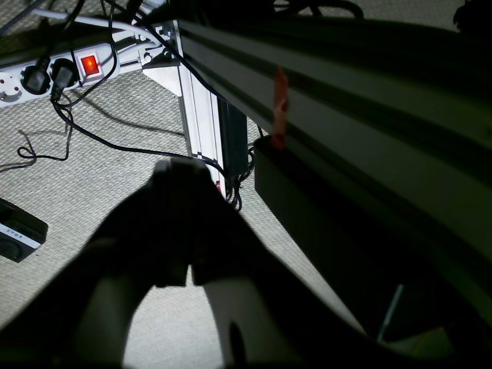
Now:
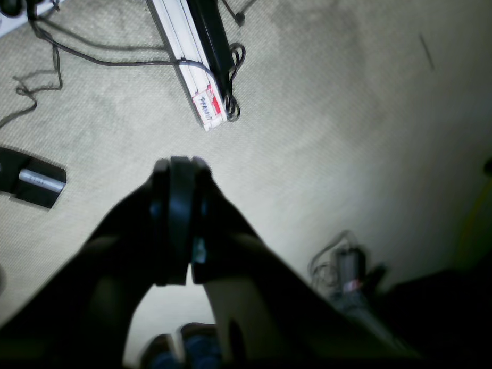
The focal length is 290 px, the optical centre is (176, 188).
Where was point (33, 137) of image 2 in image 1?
[24, 189]
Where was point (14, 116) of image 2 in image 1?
[8, 166]
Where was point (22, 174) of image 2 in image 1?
out of view
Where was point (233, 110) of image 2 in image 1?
[236, 205]
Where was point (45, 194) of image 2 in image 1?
[19, 248]
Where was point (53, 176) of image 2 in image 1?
[34, 231]
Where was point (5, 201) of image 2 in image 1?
out of view
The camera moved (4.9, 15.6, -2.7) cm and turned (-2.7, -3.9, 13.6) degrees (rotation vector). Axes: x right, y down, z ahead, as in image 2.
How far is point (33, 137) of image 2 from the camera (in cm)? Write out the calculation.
In image 1: (24, 189)
Lens distortion: small
Without the rotation = (24, 189) rotated by (2.7, 3.9, -13.6) degrees = (51, 208)
Parallax in y = 208 − 137 = 71 px
Pixels from centre = 208 − 188 = 20 px
Depth = (focal length × move down − pixels from centre × move ahead) ÷ parallax = (290 × 15.6 − 20 × (-2.7)) ÷ 71 = (4524 − (-54)) ÷ 71 = 4578 ÷ 71 = 64.5 cm
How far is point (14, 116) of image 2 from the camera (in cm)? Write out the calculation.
In image 1: (8, 166)
Lens distortion: small
Without the rotation = (8, 166) rotated by (2.7, 3.9, -13.6) degrees = (31, 190)
Parallax in y = 190 − 116 = 74 px
Pixels from centre = 190 − 188 = 2 px
Depth = (focal length × move down − pixels from centre × move ahead) ÷ parallax = (290 × 15.6 − 2 × (-2.7)) ÷ 74 = (4524 − (-5.4)) ÷ 74 = 4529.4 ÷ 74 = 61.2 cm
